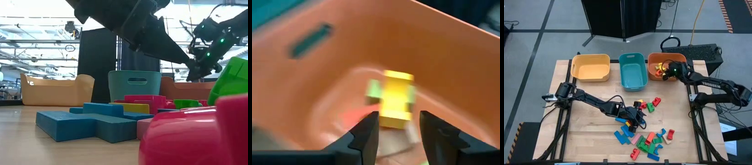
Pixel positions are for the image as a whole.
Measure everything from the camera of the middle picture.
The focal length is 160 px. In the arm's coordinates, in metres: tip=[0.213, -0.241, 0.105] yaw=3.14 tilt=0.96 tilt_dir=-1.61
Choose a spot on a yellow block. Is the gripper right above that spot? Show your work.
Yellow block: pixel (396, 99)
Spot straight below the gripper: (388, 149)
Gap right in the picture: about 0.007 m
Gap up in the picture: about 0.050 m
Picture right, in the arm's axes = (cos(yaw), sin(yaw)) = (cos(3.14), sin(3.14)) = (-1.000, 0.002)
Picture up, in the arm's axes = (-sin(yaw), cos(yaw)) = (-0.002, -1.000)
Move = gap right * picture right + gap up * picture up = 0.007 * (-1.000, 0.002) + 0.050 * (-0.002, -1.000) = (-0.007, -0.050) m
Target = tip + move = (0.213, -0.241) + (-0.007, -0.050) = (0.206, -0.291) m
Length of the move = sqrt((-0.007)^2 + (-0.050)^2) = 0.050 m
Lined up (within 0.02 m)? 0.050 >= 0.02, so no
